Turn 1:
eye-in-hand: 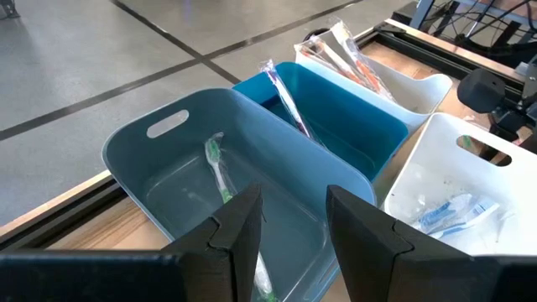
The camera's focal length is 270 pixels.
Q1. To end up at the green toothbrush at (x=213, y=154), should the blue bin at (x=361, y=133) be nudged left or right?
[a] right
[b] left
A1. b

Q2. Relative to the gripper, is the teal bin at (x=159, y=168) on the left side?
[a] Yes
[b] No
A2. a

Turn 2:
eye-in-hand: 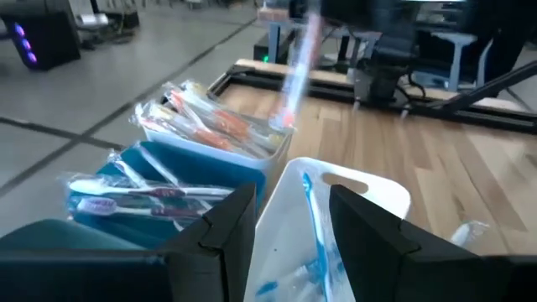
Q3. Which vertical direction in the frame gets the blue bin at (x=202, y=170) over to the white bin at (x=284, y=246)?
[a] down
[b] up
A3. a

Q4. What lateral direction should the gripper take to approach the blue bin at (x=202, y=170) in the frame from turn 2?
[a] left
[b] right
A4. a

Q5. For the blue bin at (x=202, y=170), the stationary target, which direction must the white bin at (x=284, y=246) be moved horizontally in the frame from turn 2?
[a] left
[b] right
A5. a

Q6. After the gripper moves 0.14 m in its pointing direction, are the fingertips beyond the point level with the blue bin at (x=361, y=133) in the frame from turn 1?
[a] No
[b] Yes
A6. a

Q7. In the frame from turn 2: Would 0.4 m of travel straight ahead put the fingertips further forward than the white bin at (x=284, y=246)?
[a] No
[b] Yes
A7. b

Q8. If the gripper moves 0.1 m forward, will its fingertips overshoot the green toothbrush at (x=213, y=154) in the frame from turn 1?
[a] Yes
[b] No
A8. b

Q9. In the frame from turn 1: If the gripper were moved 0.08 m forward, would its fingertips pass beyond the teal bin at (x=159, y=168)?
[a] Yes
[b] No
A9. b

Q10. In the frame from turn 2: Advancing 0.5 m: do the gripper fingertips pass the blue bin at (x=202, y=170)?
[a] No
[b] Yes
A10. b

